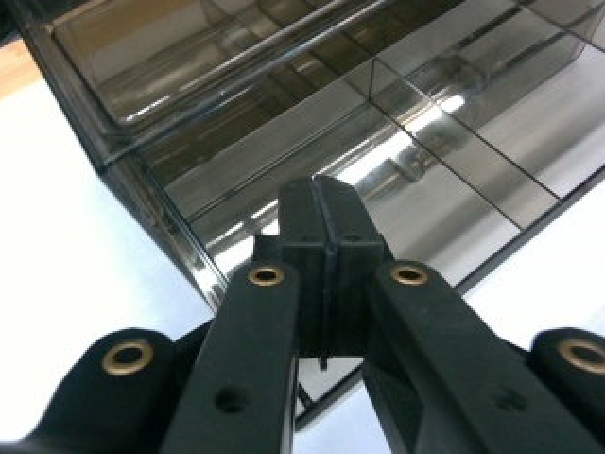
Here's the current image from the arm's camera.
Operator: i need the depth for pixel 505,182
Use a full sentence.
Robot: Measured from the camera, pixel 505,182 is 20.0 centimeters away.
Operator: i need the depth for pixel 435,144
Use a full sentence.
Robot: Measured from the camera, pixel 435,144 is 21.4 centimeters away.
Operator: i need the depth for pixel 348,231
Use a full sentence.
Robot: Measured from the camera, pixel 348,231 is 8.8 centimeters away.
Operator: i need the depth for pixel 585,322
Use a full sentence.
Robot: Measured from the camera, pixel 585,322 is 16.5 centimeters away.
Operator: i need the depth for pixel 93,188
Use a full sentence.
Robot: Measured from the camera, pixel 93,188 is 21.8 centimeters away.
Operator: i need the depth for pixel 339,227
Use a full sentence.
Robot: Measured from the camera, pixel 339,227 is 8.9 centimeters away.
